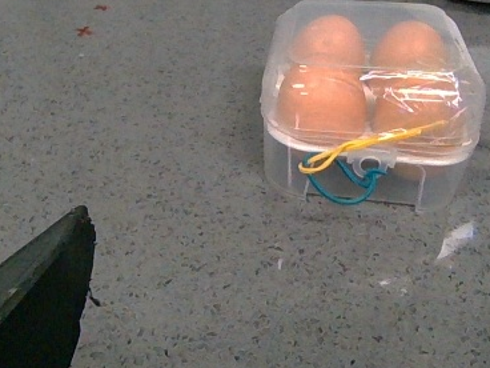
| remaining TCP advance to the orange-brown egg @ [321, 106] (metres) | 0.12 |
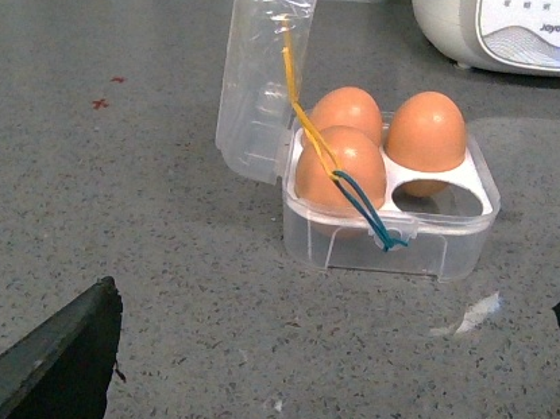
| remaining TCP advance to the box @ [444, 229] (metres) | 0.11 |
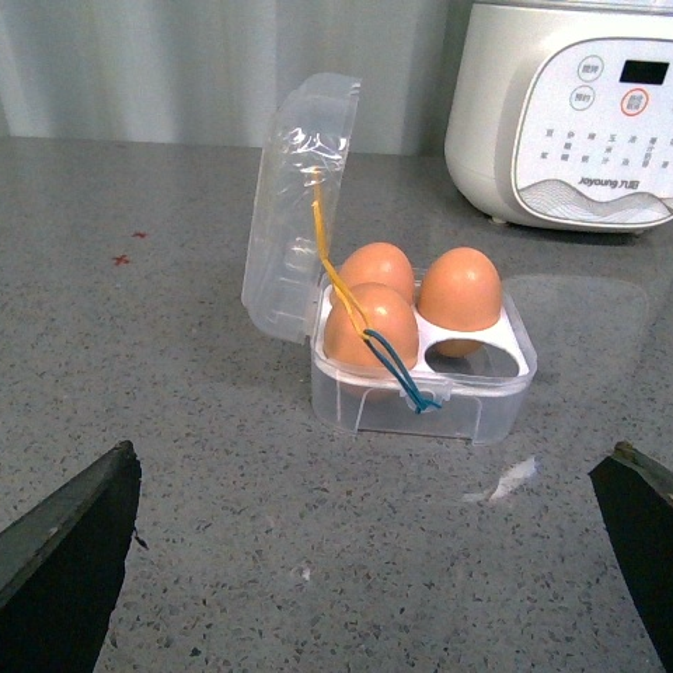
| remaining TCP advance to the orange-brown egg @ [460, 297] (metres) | 0.16 |
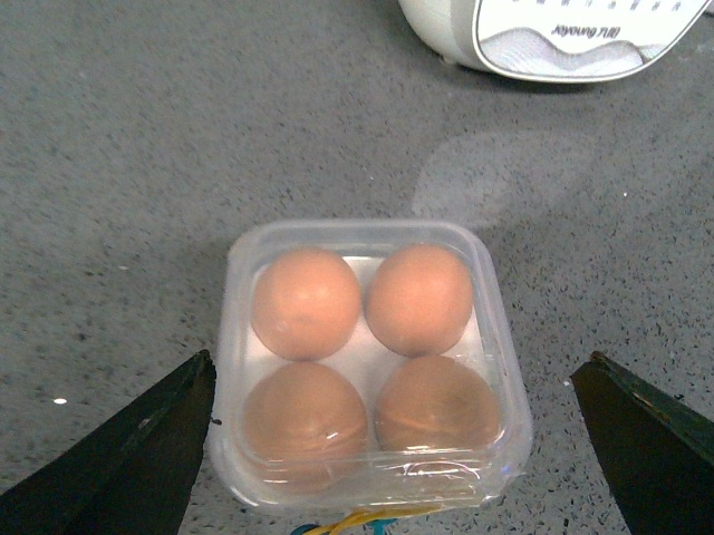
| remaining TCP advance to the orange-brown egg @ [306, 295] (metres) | 0.05 |
